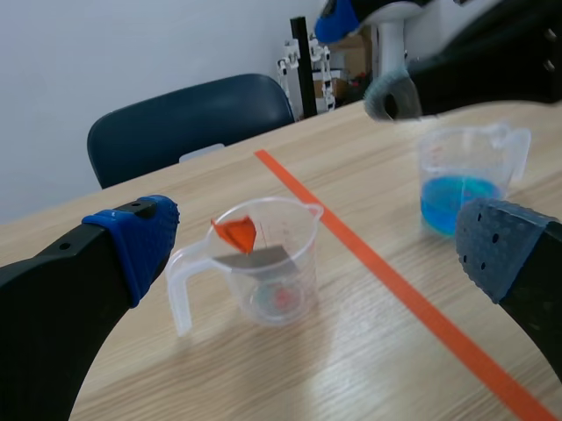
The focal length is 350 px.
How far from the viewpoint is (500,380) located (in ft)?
0.79

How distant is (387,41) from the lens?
2261 millimetres

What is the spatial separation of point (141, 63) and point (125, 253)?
125.3cm

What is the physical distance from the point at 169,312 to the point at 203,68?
4.231ft

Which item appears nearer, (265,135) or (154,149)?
(265,135)

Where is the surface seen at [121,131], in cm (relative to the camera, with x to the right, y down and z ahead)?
(-32.7, -17.3, 69.2)

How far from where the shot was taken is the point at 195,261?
10.57 inches

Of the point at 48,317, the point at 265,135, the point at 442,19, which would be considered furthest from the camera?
the point at 442,19

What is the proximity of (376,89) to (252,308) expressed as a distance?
0.20 m

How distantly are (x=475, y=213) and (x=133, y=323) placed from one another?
0.33 metres

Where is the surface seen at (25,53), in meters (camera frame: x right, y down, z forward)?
(-0.645, -0.408, 0.855)

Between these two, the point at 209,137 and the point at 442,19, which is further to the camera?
the point at 442,19

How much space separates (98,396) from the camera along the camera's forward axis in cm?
27.8

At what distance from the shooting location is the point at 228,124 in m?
0.77

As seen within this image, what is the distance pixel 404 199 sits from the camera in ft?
1.40

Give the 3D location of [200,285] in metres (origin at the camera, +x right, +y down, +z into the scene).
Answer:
(-0.087, 0.072, 0.362)

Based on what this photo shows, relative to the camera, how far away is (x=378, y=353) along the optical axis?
0.887 ft

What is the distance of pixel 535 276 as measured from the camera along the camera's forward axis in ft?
0.27

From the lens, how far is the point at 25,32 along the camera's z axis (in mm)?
850

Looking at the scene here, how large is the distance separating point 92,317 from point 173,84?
1.35 meters

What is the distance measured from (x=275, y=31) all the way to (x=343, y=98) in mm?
729

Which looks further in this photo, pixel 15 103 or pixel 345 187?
pixel 15 103

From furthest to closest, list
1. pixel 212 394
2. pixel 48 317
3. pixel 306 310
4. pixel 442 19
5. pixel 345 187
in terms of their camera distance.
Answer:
1. pixel 442 19
2. pixel 345 187
3. pixel 306 310
4. pixel 212 394
5. pixel 48 317
